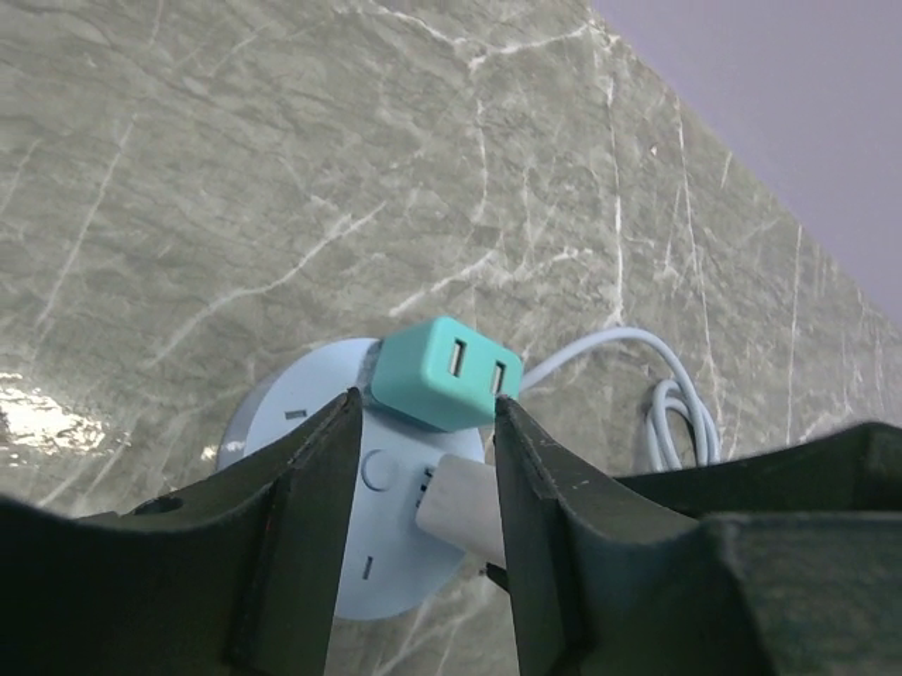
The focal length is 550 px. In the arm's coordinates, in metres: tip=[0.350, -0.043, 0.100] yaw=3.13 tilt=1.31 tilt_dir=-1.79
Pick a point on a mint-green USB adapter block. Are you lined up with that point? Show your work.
Mint-green USB adapter block: at (440, 373)
Spot straight below the gripper: (297, 448)
Error right in the picture ~ 0.014 m
Error up in the picture ~ 0.015 m
Picture right, in the arm's axes = (cos(yaw), sin(yaw)) = (cos(3.13), sin(3.13)) = (-1.000, 0.012)
Picture up, in the arm's axes = (-sin(yaw), cos(yaw)) = (-0.012, -1.000)
Move = error right * picture right + error up * picture up = 0.014 * (-1.000, 0.012) + 0.015 * (-0.012, -1.000) = (-0.014, -0.015) m
New position = tip + move = (0.350, -0.043) + (-0.014, -0.015) = (0.336, -0.058) m
Distance to move = sqrt((-0.014)**2 + (-0.015)**2) = 0.021 m
Lined up (within 0.02 m)? 0.021 >= 0.02, so no
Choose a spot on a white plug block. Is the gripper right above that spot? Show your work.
White plug block: at (458, 513)
Spot straight below the gripper: (297, 448)
Error right in the picture ~ 0.032 m
Error up in the picture ~ -0.025 m
Picture right, in the arm's axes = (cos(yaw), sin(yaw)) = (cos(3.13), sin(3.13)) = (-1.000, 0.012)
Picture up, in the arm's axes = (-sin(yaw), cos(yaw)) = (-0.012, -1.000)
Move = error right * picture right + error up * picture up = 0.032 * (-1.000, 0.012) + (-0.025) * (-0.012, -1.000) = (-0.032, 0.025) m
New position = tip + move = (0.350, -0.043) + (-0.032, 0.025) = (0.318, -0.018) m
Distance to move = sqrt((-0.032)**2 + 0.025**2) = 0.041 m
Lined up (within 0.02 m)? 0.041 >= 0.02, so no
